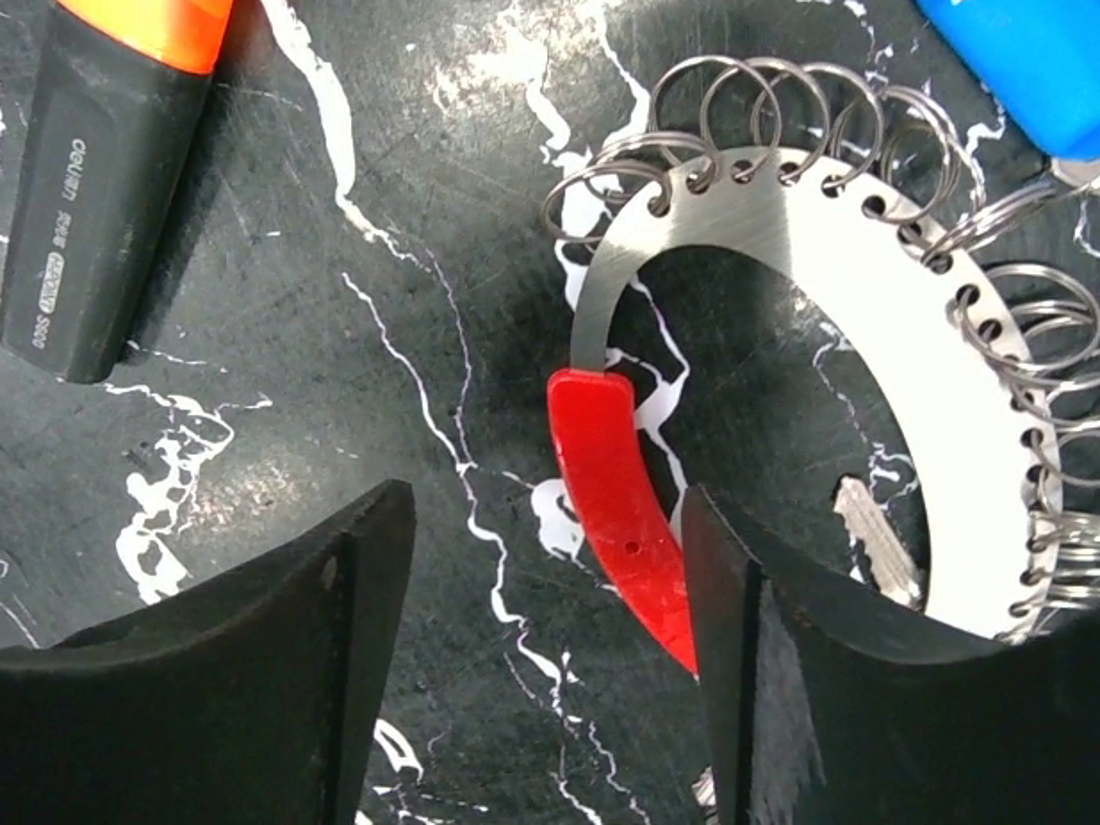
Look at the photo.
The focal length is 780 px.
Query: To slide the orange cap located at (159, 9) until it touches the red plastic segment, which way, left or right, must the orange cap located at (159, 9) be pushed as seen in the image?
Result: right
Query: To carry the bare key blade over to the blue-headed key located at (1059, 43), should the arm head toward the left side of the frame?
Result: no
Query: If the orange cap located at (159, 9) were turned to face the blue-headed key located at (1059, 43), would it be facing to the left or right in the photo?
Result: right
Query: If the two objects switched spots, which would shift right in the camera's view, the bare key blade or the red plastic segment?
Result: the red plastic segment
